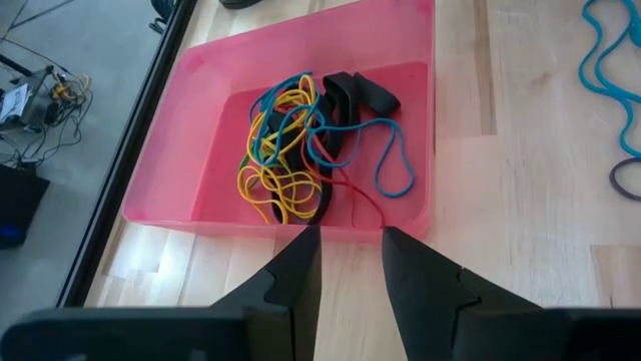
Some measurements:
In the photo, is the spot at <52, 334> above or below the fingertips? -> Below
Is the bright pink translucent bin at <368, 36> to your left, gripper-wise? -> Nope
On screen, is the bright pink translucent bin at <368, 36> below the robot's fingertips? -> Nope
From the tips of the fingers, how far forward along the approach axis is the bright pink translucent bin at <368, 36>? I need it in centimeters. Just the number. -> 20.7
